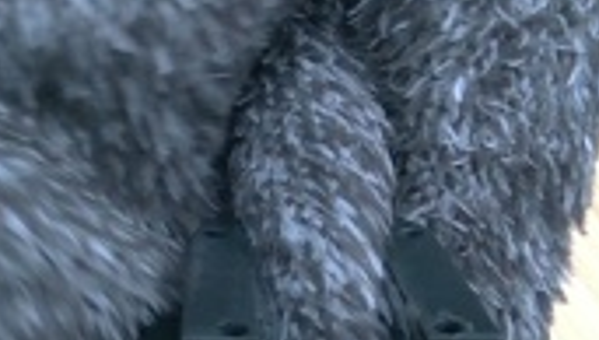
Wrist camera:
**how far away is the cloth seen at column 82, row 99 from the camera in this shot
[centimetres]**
9.5cm

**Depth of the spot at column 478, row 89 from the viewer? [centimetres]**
11.4cm

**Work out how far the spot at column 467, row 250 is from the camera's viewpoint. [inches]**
4.0in

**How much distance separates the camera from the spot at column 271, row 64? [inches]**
4.6in

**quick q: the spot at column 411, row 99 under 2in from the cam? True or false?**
false

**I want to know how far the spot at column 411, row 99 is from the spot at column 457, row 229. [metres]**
0.022m

